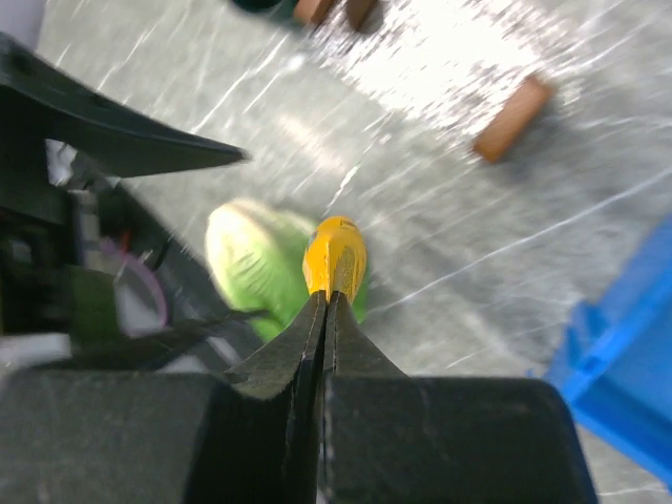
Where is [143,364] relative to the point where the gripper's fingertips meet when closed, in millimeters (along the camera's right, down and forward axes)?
(-79, 30, 23)

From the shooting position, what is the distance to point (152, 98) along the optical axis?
503 mm

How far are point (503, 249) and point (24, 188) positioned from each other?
1.078ft

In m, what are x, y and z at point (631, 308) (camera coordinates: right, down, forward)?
(0.161, 0.033, 0.229)

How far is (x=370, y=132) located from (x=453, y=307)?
18.1 cm

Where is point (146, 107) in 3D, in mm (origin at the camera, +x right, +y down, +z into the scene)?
(-246, -177, 511)

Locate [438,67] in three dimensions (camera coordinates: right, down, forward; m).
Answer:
(0.081, -0.156, 0.351)

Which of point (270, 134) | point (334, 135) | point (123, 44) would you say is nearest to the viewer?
point (334, 135)

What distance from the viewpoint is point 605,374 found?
1.107 ft

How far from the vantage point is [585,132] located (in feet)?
1.03

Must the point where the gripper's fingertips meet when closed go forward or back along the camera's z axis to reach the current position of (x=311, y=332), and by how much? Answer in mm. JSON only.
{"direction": "back", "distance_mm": 47}

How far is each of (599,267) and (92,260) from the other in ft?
1.16

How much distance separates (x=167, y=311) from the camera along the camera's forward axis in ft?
1.80

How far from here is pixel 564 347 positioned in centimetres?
32.7

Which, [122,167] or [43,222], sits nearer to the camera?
[43,222]

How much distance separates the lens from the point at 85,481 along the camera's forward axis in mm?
29

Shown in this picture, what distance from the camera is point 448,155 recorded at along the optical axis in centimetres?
36.2

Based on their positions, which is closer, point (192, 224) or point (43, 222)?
point (43, 222)

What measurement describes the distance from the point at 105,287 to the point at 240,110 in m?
0.30

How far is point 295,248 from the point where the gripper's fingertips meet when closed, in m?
0.24

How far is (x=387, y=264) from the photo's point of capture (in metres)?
0.41

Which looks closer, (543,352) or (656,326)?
(656,326)

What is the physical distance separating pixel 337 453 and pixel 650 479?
1.426ft

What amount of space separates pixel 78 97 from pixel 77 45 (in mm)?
496

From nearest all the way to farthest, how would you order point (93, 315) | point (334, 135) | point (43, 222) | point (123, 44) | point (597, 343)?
point (43, 222), point (93, 315), point (597, 343), point (334, 135), point (123, 44)

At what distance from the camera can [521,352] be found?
14.34 inches

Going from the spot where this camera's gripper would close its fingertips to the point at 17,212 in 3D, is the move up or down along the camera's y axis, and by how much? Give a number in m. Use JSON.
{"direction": "up", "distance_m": 0.032}
